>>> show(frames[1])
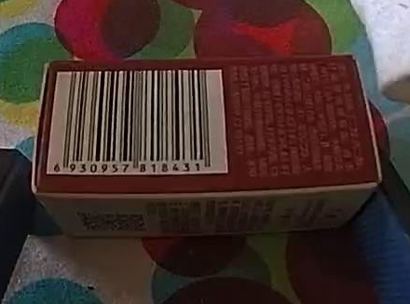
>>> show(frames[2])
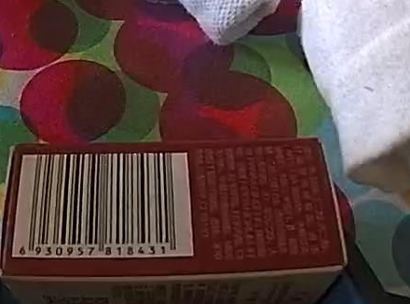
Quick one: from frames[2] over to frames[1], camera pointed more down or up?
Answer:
down
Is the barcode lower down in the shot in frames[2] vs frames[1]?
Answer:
yes
